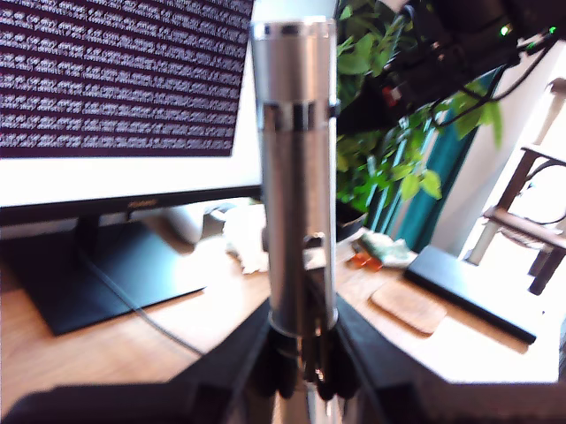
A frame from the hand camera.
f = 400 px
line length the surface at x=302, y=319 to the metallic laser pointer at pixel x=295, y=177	3.4 centimetres
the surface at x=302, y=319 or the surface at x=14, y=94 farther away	the surface at x=14, y=94
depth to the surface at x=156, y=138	41.5 centimetres
